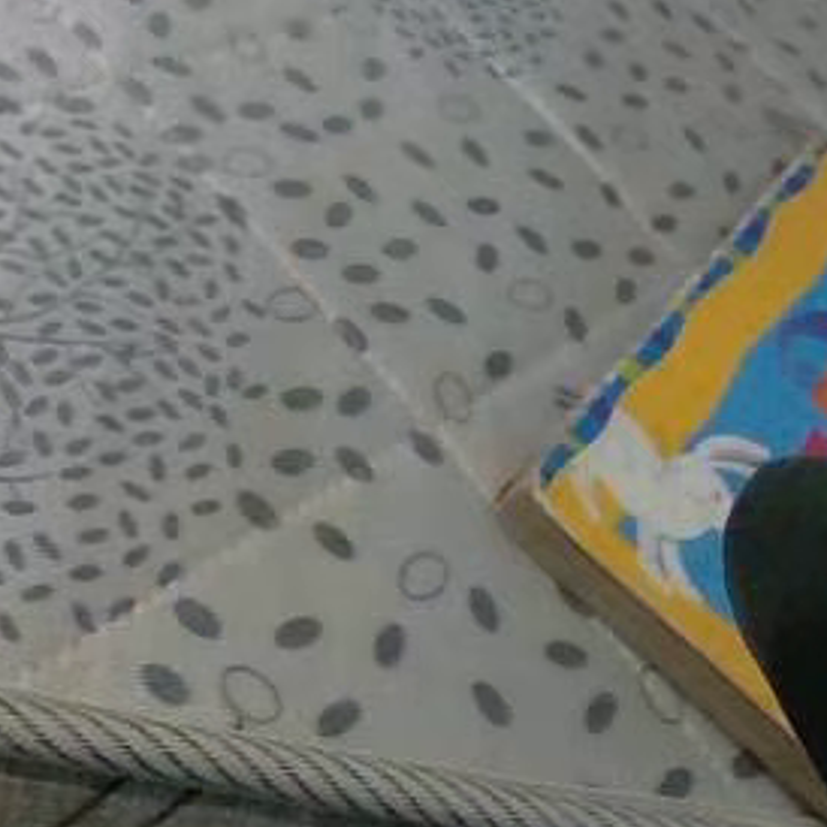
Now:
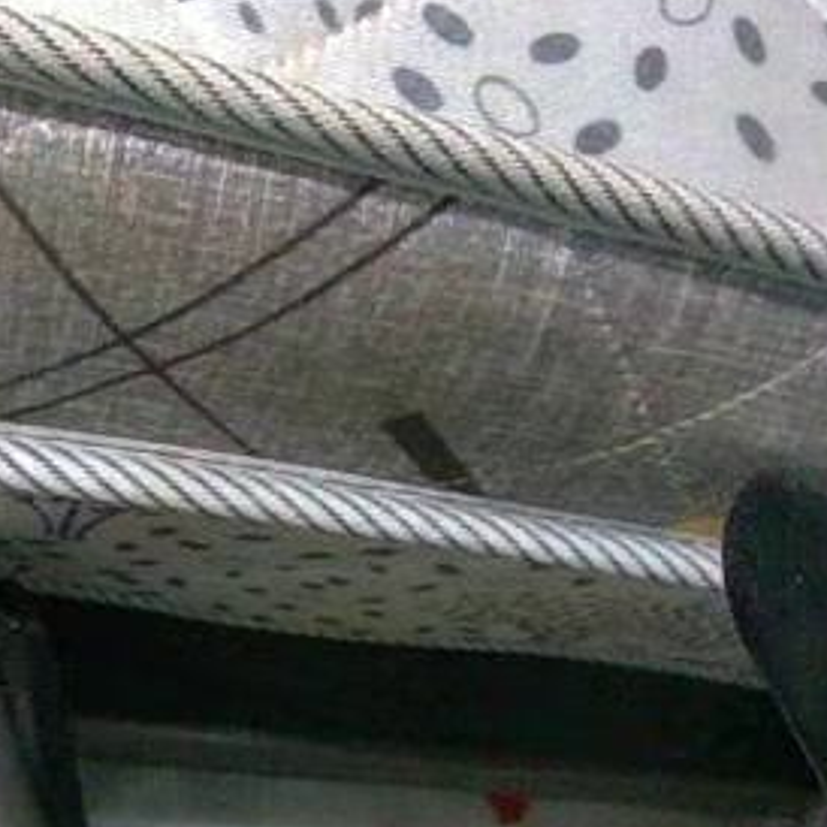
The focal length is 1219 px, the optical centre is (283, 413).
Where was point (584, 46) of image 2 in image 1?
[326, 628]
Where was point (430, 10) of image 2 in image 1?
[180, 604]
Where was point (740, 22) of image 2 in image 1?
[475, 592]
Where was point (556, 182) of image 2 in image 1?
[291, 774]
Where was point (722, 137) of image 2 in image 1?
[460, 705]
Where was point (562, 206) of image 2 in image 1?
[299, 795]
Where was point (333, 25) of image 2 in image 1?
[88, 627]
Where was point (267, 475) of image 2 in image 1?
out of view
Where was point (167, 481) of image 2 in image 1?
out of view
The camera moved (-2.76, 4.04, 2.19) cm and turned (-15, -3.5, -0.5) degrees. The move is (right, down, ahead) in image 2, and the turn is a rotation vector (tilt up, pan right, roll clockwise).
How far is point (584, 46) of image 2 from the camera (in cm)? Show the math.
Same point in image 1: (326, 628)
Lens distortion: small
With the camera's turn undone = (326, 628) rotated by (15, 3.5, 0.5) degrees = (400, 307)
Disparity in y = 307 - 46 = 261 px
Pixels from centre = 307 - 413 = -106 px
Depth = (focal length * move down - pixels from centre * move ahead) / disparity = (1219 * 4.04 - (-106) * 2.19) / 261 = (4924.76 - (-232.14)) / 261 = 5156.9 / 261 = 19.8 cm
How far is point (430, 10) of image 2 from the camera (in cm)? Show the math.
Same point in image 1: (180, 604)
Lens distortion: small
With the camera's turn undone = (180, 604) rotated by (15, 3.5, 0.5) degrees = (255, 282)
Disparity in y = 282 - 10 = 272 px
Pixels from centre = 282 - 413 = -131 px
Depth = (focal length * move down - pixels from centre * move ahead) / disparity = (1219 * 4.04 - (-131) * 2.19) / 272 = (4924.76 - (-286.89)) / 272 = 5211.65 / 272 = 19.2 cm
